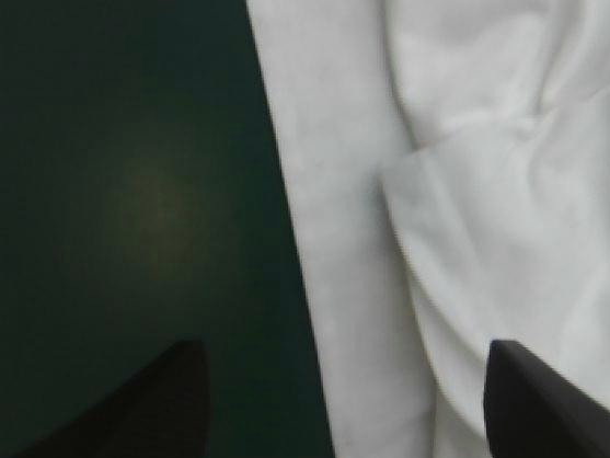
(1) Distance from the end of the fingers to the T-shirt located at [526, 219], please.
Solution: Approx. 9.2 centimetres
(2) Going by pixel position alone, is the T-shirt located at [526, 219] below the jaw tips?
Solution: No
